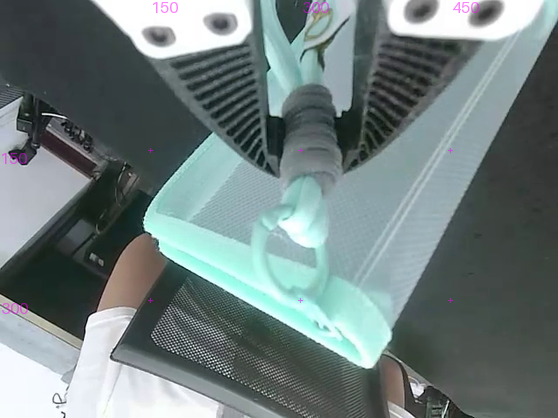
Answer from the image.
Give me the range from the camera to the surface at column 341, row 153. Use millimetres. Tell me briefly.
Close to 125 mm.
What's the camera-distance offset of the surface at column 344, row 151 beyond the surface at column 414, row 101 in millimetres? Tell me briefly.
Something like 27 mm.
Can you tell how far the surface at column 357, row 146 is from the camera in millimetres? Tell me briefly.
That's 118 mm.
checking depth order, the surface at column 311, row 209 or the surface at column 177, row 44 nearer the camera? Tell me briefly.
That's the surface at column 177, row 44.
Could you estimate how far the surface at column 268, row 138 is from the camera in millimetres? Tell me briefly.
The depth is 118 mm.
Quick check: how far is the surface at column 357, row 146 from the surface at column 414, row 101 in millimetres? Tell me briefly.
My estimate is 24 mm.
